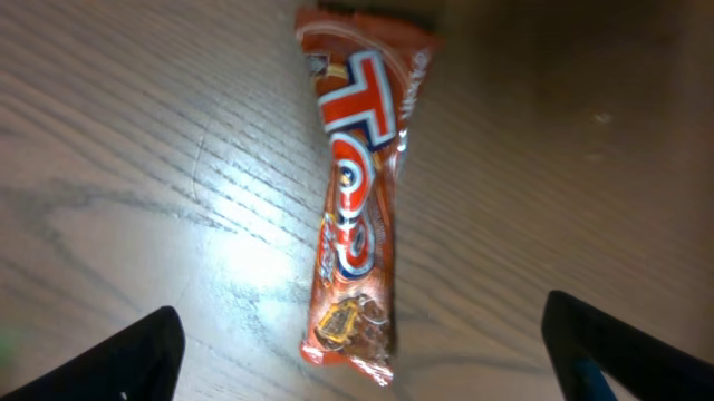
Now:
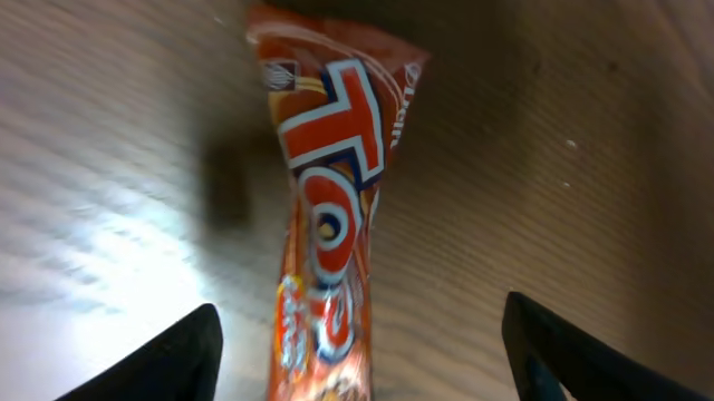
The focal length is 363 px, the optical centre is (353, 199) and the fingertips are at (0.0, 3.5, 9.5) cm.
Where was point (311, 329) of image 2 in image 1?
[336, 251]
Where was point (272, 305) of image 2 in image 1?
[317, 233]
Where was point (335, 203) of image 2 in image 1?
[351, 160]
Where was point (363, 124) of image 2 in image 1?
[375, 101]
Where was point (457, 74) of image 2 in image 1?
[479, 51]
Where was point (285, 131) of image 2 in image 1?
[321, 105]
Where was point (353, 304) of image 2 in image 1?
[375, 239]
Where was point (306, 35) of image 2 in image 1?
[337, 31]
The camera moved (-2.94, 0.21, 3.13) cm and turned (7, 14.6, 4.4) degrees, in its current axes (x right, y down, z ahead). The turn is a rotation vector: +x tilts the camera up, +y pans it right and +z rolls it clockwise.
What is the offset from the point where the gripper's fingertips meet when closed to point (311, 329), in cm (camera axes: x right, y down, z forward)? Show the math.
In image 1: (336, 251)
Lens distortion: small
Without the rotation = (336, 251) rotated by (-7, -14.6, -4.4) degrees = (245, 306)
Shift in x = 245 - 311 = -66 px
Pixels from centre = 245 - 353 = -108 px
Depth = (focal length * move right - pixels from centre * move ahead) / shift = (363 * (-2.94) - (-108) * 3.13) / (-66) = (-1067.22 - (-338.04)) / (-66) = -729.18 / (-66) = 11.0 cm
Right of the camera = (x - centre x) * depth / focal length = (311 - 353) * 11.0 / 363 = -1.3 cm
Down from the camera = (y - centre y) * depth / focal length = (329 - 199) * 11.0 / 363 = 3.9 cm
From the fingertips = (right, down, depth) - fingertips = (-1.3, 3.9, 11.0) - (0.0, 3.5, 9.5) = (-1.3, 0.4, 1.5) cm
Would closing now pinch that exact spot? maybe
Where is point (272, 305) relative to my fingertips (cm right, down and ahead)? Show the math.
In image 1: (317, 233)
Lens distortion: small
Without the rotation = (317, 233) rotated by (-7, -14.6, -4.4) degrees = (222, 289)
Shift in x = 222 - 272 = -50 px
Pixels from centre = 222 - 353 = -131 px
Depth = (focal length * move right - pixels from centre * move ahead) / shift = (363 * (-2.94) - (-131) * 3.13) / (-50) = (-1067.22 - (-410.03)) / (-50) = -657.19 / (-50) = 13.1 cm
Right of the camera = (x - centre x) * depth / focal length = (272 - 353) * 13.1 / 363 = -2.9 cm
Down from the camera = (y - centre y) * depth / focal length = (305 - 199) * 13.1 / 363 = 3.8 cm
From the fingertips = (right, down, depth) - fingertips = (-2.9, 3.8, 13.1) - (0.0, 3.5, 9.5) = (-2.9, 0.3, 3.6) cm
Would closing now pinch that exact spot? no
